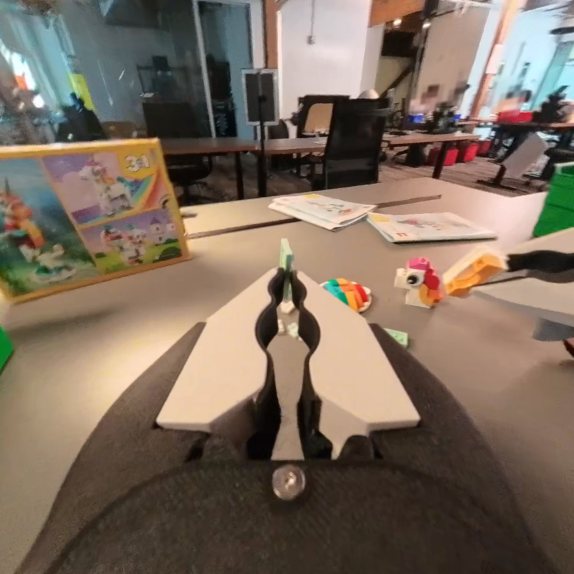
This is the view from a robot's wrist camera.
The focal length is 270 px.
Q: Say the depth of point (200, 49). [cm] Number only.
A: 498.9
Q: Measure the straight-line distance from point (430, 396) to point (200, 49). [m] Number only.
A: 6.650
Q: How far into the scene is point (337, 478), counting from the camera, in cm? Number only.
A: 4.9
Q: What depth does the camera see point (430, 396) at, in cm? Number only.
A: 6.8
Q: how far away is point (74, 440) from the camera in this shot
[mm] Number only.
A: 170
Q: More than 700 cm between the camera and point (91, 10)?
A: No.
